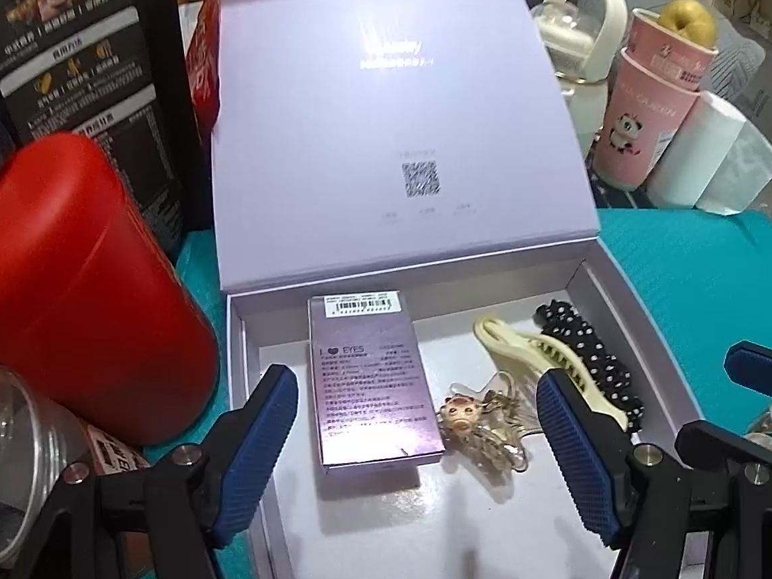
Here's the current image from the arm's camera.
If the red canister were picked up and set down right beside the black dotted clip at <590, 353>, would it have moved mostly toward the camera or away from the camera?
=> away from the camera
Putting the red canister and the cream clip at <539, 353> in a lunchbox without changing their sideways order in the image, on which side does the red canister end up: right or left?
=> left
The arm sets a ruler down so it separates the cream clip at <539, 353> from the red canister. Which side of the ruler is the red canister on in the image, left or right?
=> left
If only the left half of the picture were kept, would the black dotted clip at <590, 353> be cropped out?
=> yes
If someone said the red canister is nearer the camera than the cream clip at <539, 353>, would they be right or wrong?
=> right
